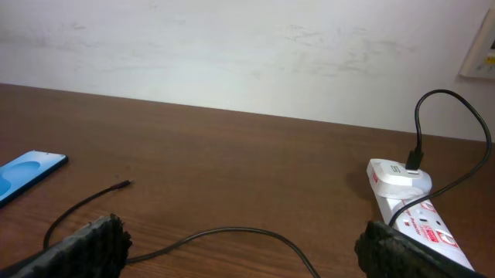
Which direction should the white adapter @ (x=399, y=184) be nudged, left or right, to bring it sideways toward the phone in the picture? left
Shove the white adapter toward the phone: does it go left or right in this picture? left
